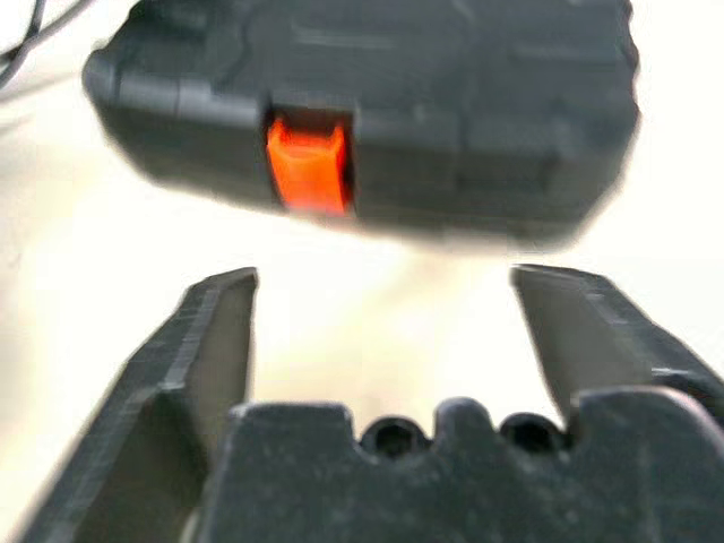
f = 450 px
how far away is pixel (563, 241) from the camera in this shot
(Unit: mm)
174
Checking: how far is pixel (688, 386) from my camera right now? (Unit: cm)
5.9
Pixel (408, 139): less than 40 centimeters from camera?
yes
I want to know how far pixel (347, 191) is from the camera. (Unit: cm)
17.8
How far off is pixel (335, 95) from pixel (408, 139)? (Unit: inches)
1.3
